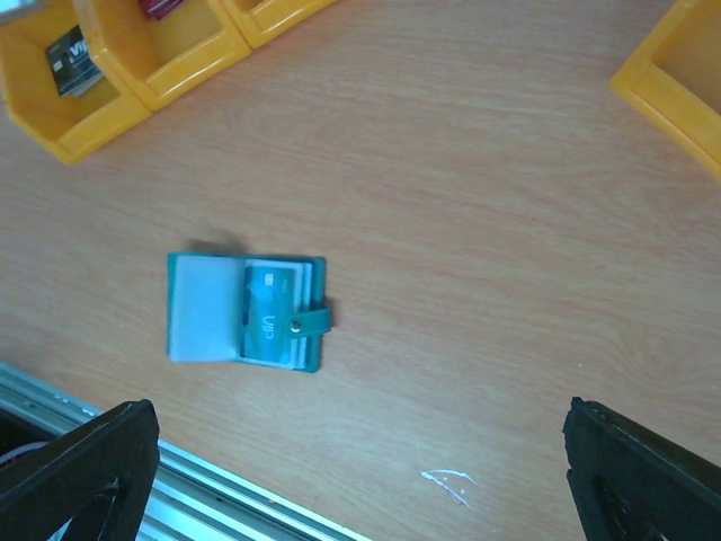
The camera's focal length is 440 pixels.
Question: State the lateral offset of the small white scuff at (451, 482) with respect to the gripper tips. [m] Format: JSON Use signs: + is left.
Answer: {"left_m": -0.08}

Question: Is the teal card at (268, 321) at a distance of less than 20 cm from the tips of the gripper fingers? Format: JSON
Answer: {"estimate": false}

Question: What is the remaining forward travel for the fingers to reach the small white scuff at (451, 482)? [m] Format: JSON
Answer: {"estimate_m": 0.18}

